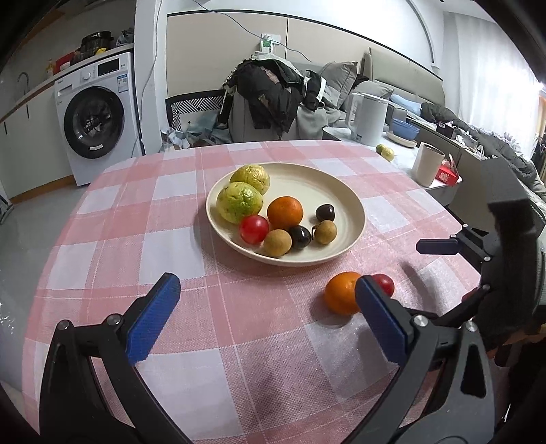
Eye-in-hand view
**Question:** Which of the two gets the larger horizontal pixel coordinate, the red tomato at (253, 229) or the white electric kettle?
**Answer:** the white electric kettle

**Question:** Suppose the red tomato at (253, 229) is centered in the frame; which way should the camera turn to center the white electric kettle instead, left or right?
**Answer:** right

